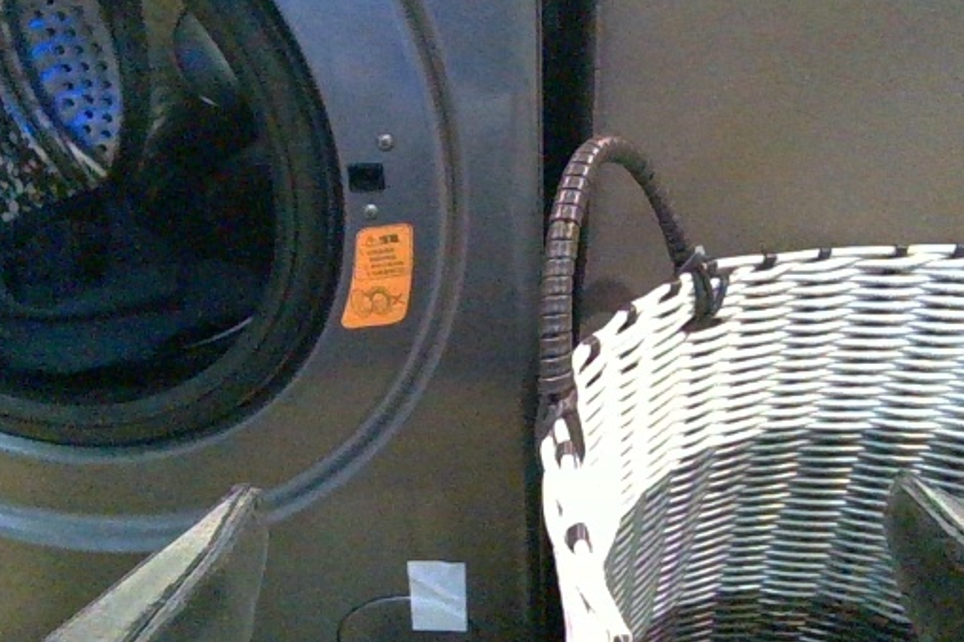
<question>The white basket at (798,377), left or right of the fingertips, and how much?
a) right: 16.8 centimeters
b) left: 16.8 centimeters</question>
<answer>a)</answer>
<question>Report the depth value at the white basket at (798,377).
a) 44.0 centimeters
b) 13.4 centimeters
c) 24.3 centimeters</question>
<answer>a)</answer>
